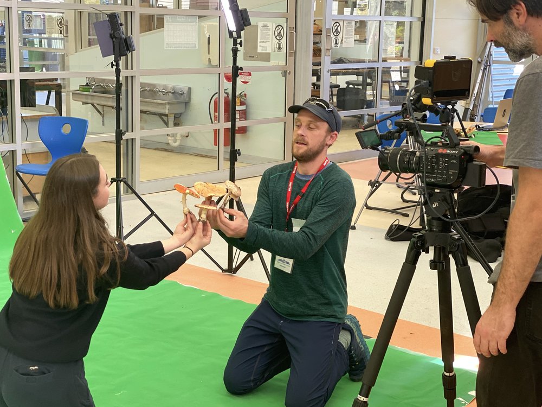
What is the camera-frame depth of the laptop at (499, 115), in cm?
595.7
